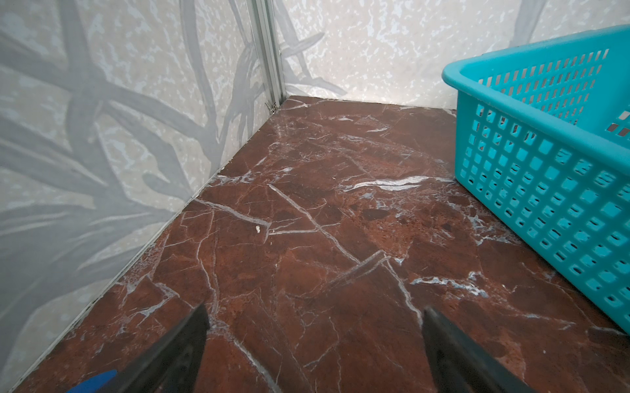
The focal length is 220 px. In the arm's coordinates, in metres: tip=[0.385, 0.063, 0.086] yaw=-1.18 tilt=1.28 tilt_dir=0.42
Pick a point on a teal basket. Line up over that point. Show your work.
Teal basket: pixel (543, 142)
Spot straight below the gripper: (321, 367)
Error right in the picture ~ 0.158 m
Error up in the picture ~ 0.097 m
Picture right, in the arm's axes = (cos(yaw), sin(yaw)) = (cos(-1.18), sin(-1.18)) = (0.381, -0.925)
Picture up, in the arm's axes = (-sin(yaw), cos(yaw)) = (0.925, 0.381)
Move = error right * picture right + error up * picture up = 0.158 * (0.381, -0.925) + 0.097 * (0.925, 0.381) = (0.150, -0.109) m
New position = tip + move = (0.385, 0.063) + (0.150, -0.109) = (0.535, -0.046) m
Distance to move = sqrt(0.150**2 + (-0.109)**2) = 0.185 m
Lined up already (within 0.02 m)? 0.185 >= 0.02, so no
